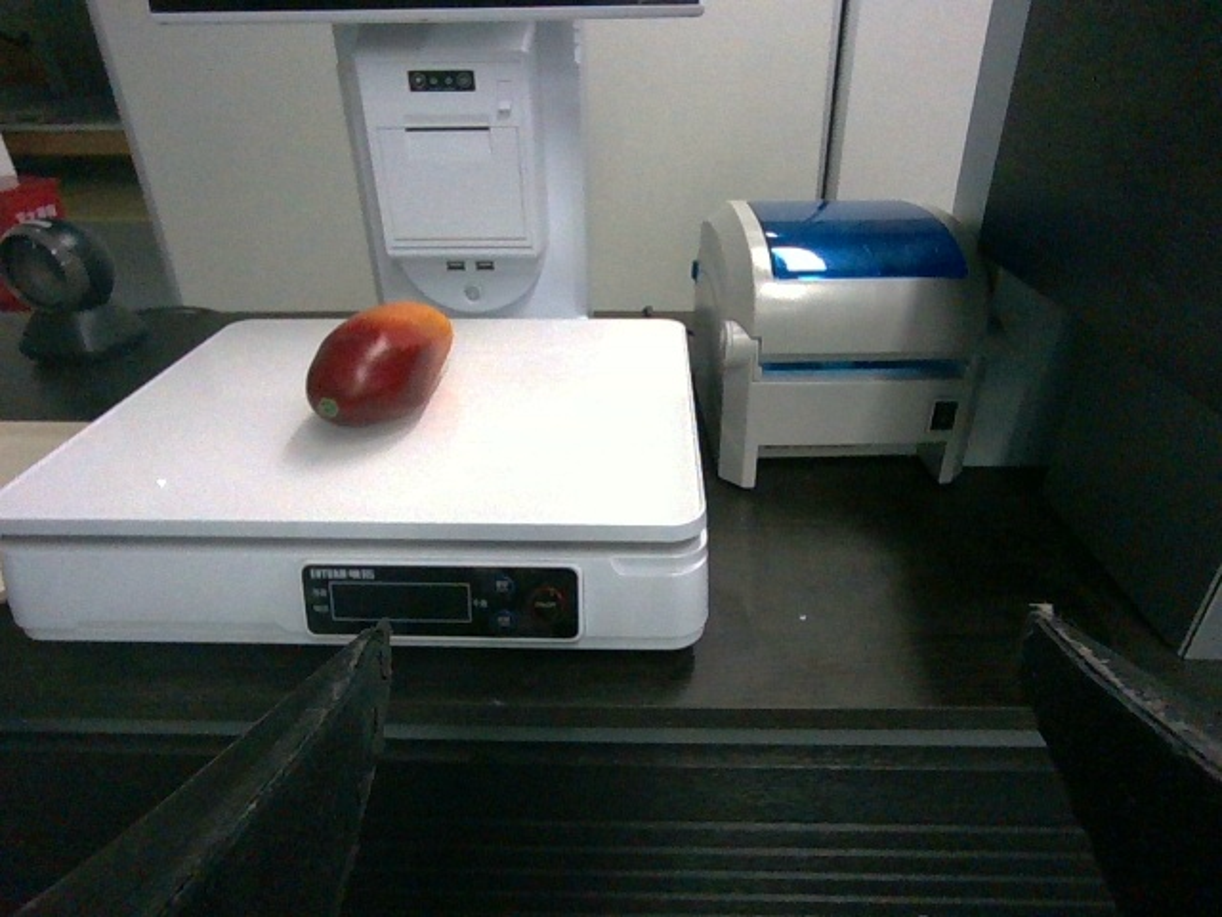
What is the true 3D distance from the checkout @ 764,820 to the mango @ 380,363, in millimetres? I'd say 313 millimetres.
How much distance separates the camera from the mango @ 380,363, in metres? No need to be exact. The depth is 0.41 metres.
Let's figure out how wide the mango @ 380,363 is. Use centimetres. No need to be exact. I'd say 7 centimetres.
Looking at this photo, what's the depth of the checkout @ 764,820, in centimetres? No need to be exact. It's roughly 40 centimetres from the lens.
